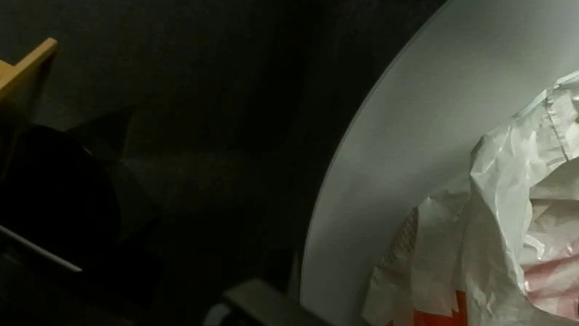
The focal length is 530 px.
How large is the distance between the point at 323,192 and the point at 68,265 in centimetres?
178.8

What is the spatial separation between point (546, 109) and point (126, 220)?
175.3cm

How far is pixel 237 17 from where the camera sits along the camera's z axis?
1.726 meters

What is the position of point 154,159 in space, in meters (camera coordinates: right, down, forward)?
(-0.483, -0.011, 1.997)

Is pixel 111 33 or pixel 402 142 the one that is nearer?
pixel 402 142

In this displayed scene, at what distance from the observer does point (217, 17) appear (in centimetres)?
174.8

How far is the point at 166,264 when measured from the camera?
213.0cm

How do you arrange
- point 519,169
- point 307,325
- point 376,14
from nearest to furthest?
1. point 307,325
2. point 519,169
3. point 376,14

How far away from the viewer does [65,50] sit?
6.475 feet

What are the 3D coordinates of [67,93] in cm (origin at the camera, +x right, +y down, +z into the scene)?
(-79.2, -24.5, 202.9)

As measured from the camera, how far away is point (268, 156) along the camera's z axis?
1844 mm

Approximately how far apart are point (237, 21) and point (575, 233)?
1.425 meters

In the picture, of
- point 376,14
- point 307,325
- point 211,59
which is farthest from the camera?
point 211,59

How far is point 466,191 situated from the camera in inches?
17.55

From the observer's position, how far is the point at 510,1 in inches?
17.13

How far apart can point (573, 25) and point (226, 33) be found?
4.683 feet

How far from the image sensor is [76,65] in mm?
1978

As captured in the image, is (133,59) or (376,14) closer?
(376,14)

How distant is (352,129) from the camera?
51.6cm

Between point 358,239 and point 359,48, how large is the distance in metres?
1.165

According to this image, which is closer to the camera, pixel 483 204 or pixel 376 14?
pixel 483 204

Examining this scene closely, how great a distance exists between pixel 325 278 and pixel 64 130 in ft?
5.737

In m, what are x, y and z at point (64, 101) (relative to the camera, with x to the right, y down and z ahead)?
(-0.808, -0.218, 2.042)
